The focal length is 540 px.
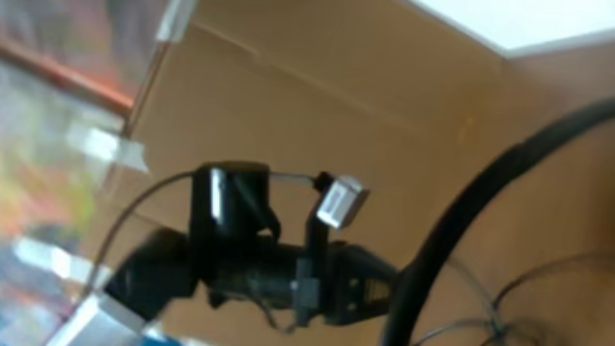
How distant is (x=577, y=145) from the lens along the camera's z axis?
646 mm

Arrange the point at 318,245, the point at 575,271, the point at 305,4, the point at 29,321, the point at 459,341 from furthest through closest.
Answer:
1. the point at 29,321
2. the point at 305,4
3. the point at 459,341
4. the point at 575,271
5. the point at 318,245

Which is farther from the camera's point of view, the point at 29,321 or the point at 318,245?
the point at 29,321

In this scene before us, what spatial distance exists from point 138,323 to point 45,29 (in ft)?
2.336

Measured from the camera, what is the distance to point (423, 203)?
3.564ft

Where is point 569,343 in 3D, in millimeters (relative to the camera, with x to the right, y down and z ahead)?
(259, 169, 499)

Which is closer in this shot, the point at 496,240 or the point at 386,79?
the point at 496,240

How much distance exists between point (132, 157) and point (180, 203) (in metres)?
0.121

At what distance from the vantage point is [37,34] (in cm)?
101.4

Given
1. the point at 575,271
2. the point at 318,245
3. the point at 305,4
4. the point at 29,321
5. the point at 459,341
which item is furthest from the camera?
the point at 29,321

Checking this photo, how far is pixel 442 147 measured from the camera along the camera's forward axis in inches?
42.12

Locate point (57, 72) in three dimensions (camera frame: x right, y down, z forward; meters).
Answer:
(-0.439, -0.177, 1.024)

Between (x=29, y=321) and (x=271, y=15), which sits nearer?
(x=271, y=15)

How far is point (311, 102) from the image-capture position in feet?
3.411

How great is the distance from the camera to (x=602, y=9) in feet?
2.156

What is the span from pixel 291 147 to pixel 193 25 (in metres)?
0.278

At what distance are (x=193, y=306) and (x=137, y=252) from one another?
26.96 inches

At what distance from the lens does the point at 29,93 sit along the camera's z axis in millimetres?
1028

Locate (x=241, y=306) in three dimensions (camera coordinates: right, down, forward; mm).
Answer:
(-135, 283, 1145)

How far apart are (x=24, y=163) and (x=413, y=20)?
0.763m

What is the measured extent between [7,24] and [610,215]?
1.005 m

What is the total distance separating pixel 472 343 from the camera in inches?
26.91

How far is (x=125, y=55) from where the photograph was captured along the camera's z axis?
1020 millimetres
